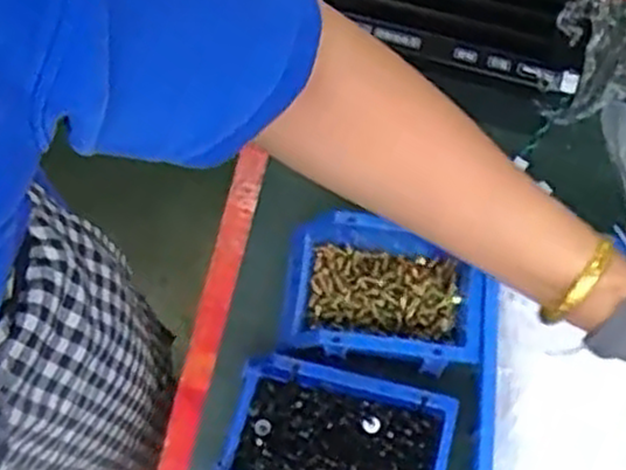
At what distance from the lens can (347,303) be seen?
0.67 meters

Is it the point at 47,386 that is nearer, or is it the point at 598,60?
the point at 47,386

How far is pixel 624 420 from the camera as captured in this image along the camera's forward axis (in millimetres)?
619

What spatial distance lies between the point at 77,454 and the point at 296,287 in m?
0.20

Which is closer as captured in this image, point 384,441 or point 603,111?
point 384,441

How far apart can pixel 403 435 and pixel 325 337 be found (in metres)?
0.09

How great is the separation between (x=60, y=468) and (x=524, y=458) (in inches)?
13.18

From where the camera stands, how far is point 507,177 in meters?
0.45

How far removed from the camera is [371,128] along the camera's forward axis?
0.44 meters

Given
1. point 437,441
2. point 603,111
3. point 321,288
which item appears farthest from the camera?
point 603,111

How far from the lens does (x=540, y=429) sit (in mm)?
624

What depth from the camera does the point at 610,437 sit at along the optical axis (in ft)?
2.03

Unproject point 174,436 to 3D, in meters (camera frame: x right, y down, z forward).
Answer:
(-0.109, 0.158, 0.656)

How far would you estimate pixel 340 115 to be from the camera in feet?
1.42

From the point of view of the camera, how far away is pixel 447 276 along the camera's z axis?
0.67m

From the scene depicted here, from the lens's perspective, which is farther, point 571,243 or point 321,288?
point 321,288

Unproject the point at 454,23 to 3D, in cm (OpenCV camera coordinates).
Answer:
(12.6, -18.7, 74.0)

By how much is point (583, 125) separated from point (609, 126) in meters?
0.02

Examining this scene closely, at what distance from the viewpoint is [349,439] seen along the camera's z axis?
0.61 metres

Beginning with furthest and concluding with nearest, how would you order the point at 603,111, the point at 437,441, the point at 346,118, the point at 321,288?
the point at 603,111
the point at 321,288
the point at 437,441
the point at 346,118

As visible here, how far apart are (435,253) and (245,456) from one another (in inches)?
8.61

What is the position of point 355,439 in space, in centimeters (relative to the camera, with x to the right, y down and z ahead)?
(3.1, 15.0, 61.2)

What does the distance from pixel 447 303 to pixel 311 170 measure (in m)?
0.26
